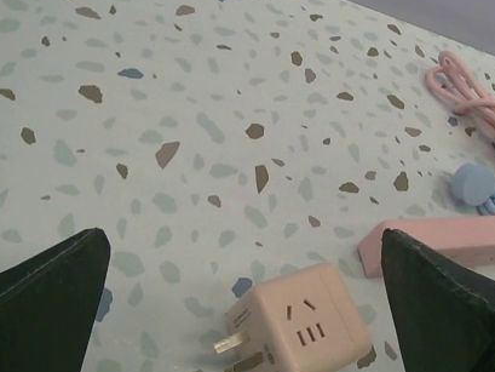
What sign is the pink power strip's horizontal offset from centre if leftward counts as positive, positive or negative?
1) positive
2) negative
2) negative
Keeping the plug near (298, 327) visible while masking the pink power strip, from which side of the image should a card slide in: left or right?
1) left
2) right
2) right
